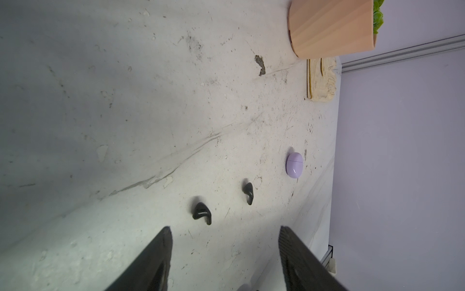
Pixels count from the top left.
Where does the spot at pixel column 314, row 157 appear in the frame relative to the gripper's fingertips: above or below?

above

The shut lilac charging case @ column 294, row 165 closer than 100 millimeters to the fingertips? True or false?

false

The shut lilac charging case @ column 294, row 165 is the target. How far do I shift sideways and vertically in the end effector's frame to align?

133 millimeters to the right, 90 millimeters down

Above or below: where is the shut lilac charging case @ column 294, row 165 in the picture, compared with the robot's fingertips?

above

